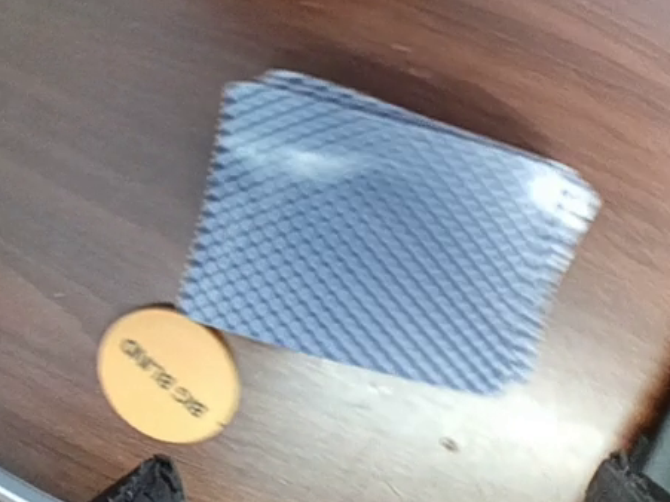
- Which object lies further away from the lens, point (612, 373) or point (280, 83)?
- point (612, 373)
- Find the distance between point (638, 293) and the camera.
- 0.152 meters
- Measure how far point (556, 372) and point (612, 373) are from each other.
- 0.024 meters
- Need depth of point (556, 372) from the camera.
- 0.158 meters
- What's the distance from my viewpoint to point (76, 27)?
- 0.137 meters
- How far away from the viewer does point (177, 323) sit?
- 0.152 meters
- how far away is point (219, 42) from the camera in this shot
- 0.138 meters
